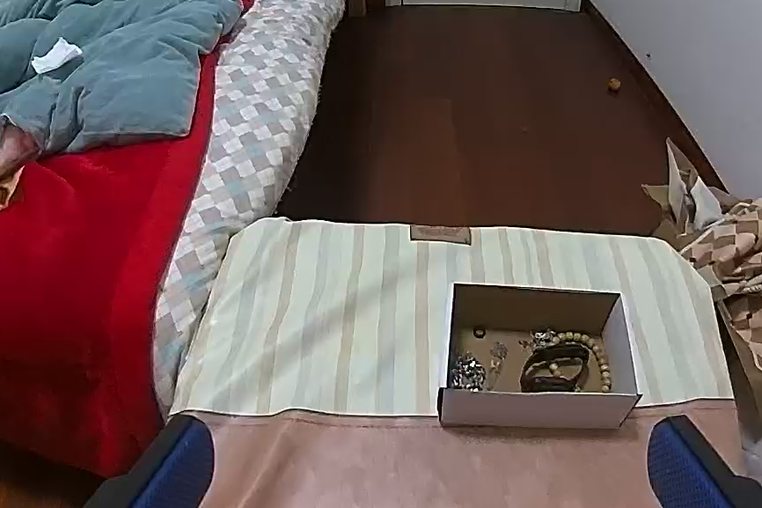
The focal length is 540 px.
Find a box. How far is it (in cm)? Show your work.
Position in the image: (509, 314)
Edge pixels: (537, 429), (541, 288)
Span in the image = sqrt((541 - 537)^2 + (429 - 288)^2) = 141 px
Physical span ≈ 14.0 cm
Distance = focal length * physical span / span in the image = 540 * 14.0 / 141 = 53.6 cm
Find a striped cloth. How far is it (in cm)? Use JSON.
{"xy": [323, 318], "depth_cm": 57.2}
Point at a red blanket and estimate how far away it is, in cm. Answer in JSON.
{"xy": [25, 342], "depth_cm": 51.1}
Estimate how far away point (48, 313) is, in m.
0.51
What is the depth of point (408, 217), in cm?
134.6
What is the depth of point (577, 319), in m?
0.55
